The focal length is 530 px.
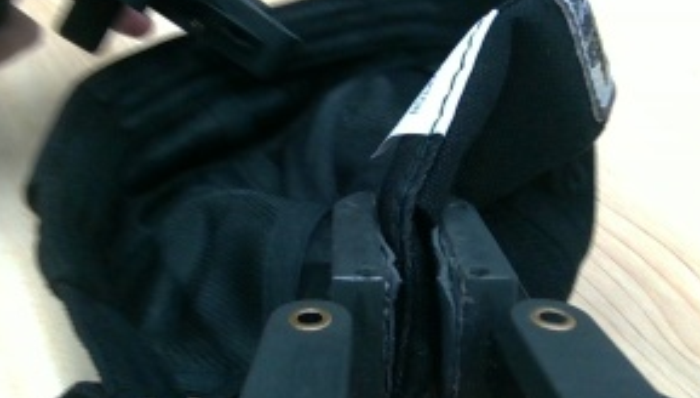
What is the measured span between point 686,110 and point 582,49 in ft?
0.802

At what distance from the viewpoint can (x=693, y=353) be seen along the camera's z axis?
0.191m

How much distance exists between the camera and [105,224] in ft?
0.644

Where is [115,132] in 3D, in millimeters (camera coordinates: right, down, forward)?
(-91, -26, 205)

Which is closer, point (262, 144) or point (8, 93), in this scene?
point (262, 144)

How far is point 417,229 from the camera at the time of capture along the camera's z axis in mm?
90

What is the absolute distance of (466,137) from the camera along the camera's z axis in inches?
3.56

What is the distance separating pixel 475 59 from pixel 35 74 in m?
0.294

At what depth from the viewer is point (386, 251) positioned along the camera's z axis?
86 mm

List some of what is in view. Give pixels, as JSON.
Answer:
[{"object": "white label", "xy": [442, 93]}]

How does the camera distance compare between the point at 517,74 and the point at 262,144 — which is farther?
the point at 262,144

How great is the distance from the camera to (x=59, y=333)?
19.2 centimetres

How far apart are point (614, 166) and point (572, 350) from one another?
0.223m

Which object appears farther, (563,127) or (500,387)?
(563,127)

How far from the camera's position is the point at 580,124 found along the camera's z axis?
9.9cm

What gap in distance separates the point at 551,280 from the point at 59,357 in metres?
0.167

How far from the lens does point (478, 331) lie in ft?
0.247

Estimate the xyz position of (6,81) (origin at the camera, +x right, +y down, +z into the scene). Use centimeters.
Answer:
(-19.2, -6.6, 29.3)
